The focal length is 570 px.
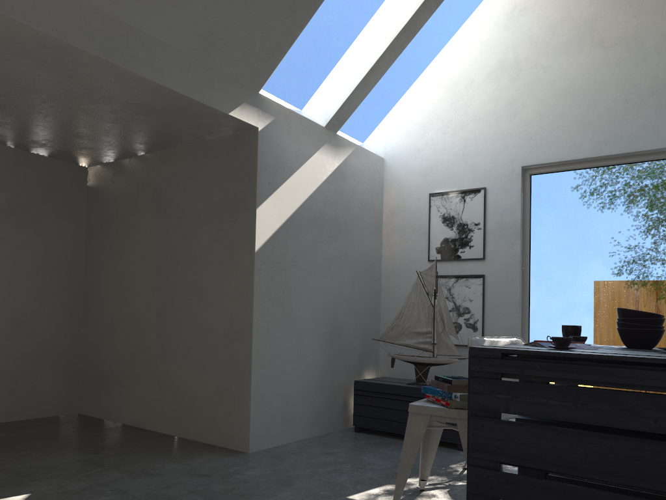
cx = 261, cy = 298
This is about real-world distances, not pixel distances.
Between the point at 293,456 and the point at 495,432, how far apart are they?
167 cm

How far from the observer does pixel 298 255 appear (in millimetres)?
4101

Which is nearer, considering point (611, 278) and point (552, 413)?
point (552, 413)

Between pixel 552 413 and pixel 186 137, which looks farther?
pixel 186 137

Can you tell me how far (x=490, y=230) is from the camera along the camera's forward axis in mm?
4540

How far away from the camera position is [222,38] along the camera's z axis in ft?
10.8

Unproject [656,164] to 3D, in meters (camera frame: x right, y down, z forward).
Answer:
(2.74, -0.93, 3.94)

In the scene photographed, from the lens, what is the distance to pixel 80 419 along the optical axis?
4604 millimetres

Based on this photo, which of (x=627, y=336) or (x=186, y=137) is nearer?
(x=627, y=336)

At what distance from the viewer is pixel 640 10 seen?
13.0ft

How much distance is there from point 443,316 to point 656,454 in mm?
2413

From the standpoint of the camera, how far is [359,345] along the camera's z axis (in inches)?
189

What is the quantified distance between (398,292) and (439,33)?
9.43m

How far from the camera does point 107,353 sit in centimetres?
466

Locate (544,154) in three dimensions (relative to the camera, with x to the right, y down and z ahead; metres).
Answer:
(2.15, -1.09, 4.32)

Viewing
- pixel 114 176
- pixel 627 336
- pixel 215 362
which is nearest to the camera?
pixel 627 336

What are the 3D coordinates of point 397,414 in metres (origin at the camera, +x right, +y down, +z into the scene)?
(1.00, 0.87, 4.29)

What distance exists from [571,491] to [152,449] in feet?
8.10

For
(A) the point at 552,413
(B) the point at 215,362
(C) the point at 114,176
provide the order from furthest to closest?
1. (C) the point at 114,176
2. (B) the point at 215,362
3. (A) the point at 552,413

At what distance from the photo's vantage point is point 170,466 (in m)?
3.29

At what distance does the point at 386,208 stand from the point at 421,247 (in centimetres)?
51

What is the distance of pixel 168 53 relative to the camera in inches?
123

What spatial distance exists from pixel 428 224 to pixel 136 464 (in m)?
3.11
